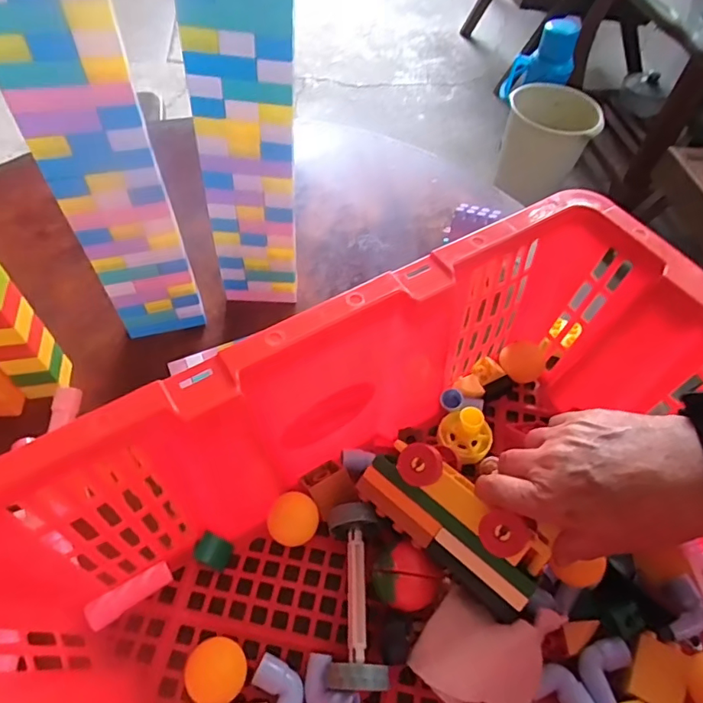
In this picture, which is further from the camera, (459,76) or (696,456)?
(459,76)

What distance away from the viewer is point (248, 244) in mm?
455

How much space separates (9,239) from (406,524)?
0.517 meters

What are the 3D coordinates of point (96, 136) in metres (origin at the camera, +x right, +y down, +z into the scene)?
(-0.164, -0.138, 0.329)

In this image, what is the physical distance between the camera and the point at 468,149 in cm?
148.3

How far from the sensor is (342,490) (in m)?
0.377

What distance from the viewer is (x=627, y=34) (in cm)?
145.6

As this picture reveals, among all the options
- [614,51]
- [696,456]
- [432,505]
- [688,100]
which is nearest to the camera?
[696,456]

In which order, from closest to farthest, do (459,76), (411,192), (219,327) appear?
1. (219,327)
2. (411,192)
3. (459,76)

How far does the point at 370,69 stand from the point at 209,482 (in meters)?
1.706

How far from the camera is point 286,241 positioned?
1.480 feet

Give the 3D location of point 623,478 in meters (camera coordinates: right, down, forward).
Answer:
(0.136, 0.063, 0.255)

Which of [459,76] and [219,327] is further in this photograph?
[459,76]

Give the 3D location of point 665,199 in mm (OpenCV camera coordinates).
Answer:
(676, -328, 1104)

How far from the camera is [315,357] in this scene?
31.1 centimetres

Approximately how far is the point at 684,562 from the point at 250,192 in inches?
16.62

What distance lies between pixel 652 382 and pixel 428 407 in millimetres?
168

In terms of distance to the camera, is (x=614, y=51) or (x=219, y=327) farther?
(x=614, y=51)

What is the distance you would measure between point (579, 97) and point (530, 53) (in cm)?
21.9

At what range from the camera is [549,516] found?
11.05 inches

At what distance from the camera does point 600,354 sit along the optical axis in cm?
40.6

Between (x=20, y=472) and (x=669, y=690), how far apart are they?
40.3 centimetres

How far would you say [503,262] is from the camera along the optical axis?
0.364 meters
